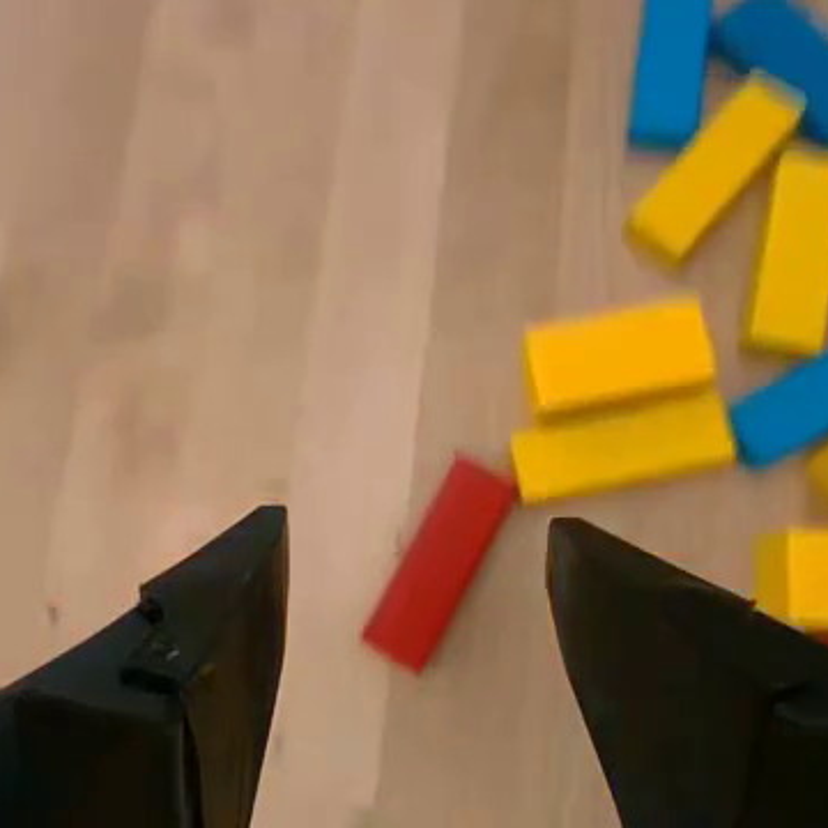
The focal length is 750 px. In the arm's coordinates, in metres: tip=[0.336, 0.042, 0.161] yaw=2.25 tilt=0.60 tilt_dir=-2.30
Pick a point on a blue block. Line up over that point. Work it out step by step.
Blue block: pixel (790, 415)
Spot straight below the gripper: (453, 583)
Error right in the picture ≈ 0.118 m
Error up in the picture ≈ 0.056 m
Picture right, in the arm's axes = (cos(yaw), sin(yaw)) = (cos(2.25), sin(2.25)) = (-0.628, 0.778)
Picture up, in the arm's axes = (-sin(yaw), cos(yaw)) = (-0.778, -0.628)
Move = error right × picture right + error up × picture up = 0.118 × (-0.628, 0.778) + 0.056 × (-0.778, -0.628) = (-0.118, 0.057) m
New position = tip + move = (0.336, 0.042) + (-0.118, 0.057) = (0.218, 0.099) m
Distance to move = √((-0.118)² + 0.057²) = 0.131 m
Lined up already (within 0.02 m)? 0.131 ≥ 0.02, so no
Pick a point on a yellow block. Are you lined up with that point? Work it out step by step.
Yellow block: pixel (681, 205)
Spot straight below the gripper: (453, 583)
Error right in the picture ≈ 0.091 m
Error up in the picture ≈ 0.138 m
Picture right, in the arm's axes = (cos(yaw), sin(yaw)) = (cos(2.25), sin(2.25)) = (-0.628, 0.778)
Picture up, in the arm's axes = (-sin(yaw), cos(yaw)) = (-0.778, -0.628)
Move = error right × picture right + error up × picture up = 0.091 × (-0.628, 0.778) + 0.138 × (-0.778, -0.628) = (-0.165, -0.016) m
New position = tip + move = (0.336, 0.042) + (-0.165, -0.016) = (0.171, 0.026) m
Distance to move = √((-0.165)² + (-0.016)²) = 0.166 m
Lined up (within 0.02 m)? 0.166 ≥ 0.02, so no
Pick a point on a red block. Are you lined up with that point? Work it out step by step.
Red block: pixel (472, 502)
Spot straight below the gripper: (453, 583)
Error right in the picture ≈ 0.008 m
Error up in the picture ≈ 0.029 m
Picture right, in the arm's axes = (cos(yaw), sin(yaw)) = (cos(2.25), sin(2.25)) = (-0.628, 0.778)
Picture up, in the arm's axes = (-sin(yaw), cos(yaw)) = (-0.778, -0.628)
Move = error right × picture right + error up × picture up = 0.008 × (-0.628, 0.778) + 0.029 × (-0.778, -0.628) = (-0.028, -0.012) m
New position = tip + move = (0.336, 0.042) + (-0.028, -0.012) = (0.308, 0.030) m
Distance to move = √((-0.028)² + (-0.012)²) = 0.030 m
Lined up (within 0.02 m)? 0.030 ≥ 0.02, so no
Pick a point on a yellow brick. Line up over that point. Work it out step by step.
Yellow brick: pixel (622, 355)
Spot straight below the gripper: (453, 583)
Error right in the picture ≈ 0.060 m
Error up in the picture ≈ 0.075 m
Picture right, in the arm's axes = (cos(yaw), sin(yaw)) = (cos(2.25), sin(2.25)) = (-0.628, 0.778)
Picture up, in the arm's axes = (-sin(yaw), cos(yaw)) = (-0.778, -0.628)
Move = error right × picture right + error up × picture up = 0.060 × (-0.628, 0.778) + 0.075 × (-0.778, -0.628) = (-0.096, 0.000) m
New position = tip + move = (0.336, 0.042) + (-0.096, 0.000) = (0.240, 0.042) m
Distance to move = √((-0.096)² + 0.000²) = 0.096 m
Lined up already (within 0.02 m)? 0.096 ≥ 0.02, so no
